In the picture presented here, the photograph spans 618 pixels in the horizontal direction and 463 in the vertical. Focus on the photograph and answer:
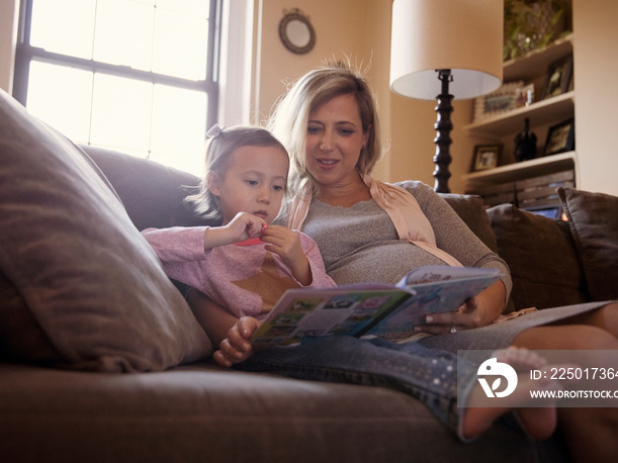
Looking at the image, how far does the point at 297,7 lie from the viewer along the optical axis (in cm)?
373

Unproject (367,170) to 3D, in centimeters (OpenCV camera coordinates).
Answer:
(18, -19, 173)

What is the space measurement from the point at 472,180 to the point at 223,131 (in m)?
3.09

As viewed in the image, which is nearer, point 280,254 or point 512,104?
point 280,254

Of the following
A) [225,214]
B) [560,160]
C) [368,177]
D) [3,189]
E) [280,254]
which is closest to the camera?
[3,189]

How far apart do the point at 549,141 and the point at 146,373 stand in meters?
3.50

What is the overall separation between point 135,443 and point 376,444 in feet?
0.98

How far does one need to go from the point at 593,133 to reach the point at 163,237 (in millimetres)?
2857

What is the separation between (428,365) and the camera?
814 millimetres

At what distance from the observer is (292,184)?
64.8 inches

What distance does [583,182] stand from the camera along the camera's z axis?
10.7ft

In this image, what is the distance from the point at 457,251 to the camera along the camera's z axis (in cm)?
149

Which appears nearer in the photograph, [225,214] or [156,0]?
[225,214]

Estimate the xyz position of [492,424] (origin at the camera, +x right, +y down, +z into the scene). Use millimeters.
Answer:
(242, 254, 758)

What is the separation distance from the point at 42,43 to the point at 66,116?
16.6 inches

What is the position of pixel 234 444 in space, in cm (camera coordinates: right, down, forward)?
(-9, 24, 65)

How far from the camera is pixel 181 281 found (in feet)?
3.88

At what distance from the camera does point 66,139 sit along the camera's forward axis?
1.09 m

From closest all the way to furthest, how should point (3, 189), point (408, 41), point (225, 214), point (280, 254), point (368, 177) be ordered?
point (3, 189) < point (280, 254) < point (225, 214) < point (368, 177) < point (408, 41)

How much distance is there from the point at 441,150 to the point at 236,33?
1.80 meters

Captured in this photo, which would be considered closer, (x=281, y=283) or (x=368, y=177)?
(x=281, y=283)

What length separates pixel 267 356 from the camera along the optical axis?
3.24 feet

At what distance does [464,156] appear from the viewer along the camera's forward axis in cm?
412
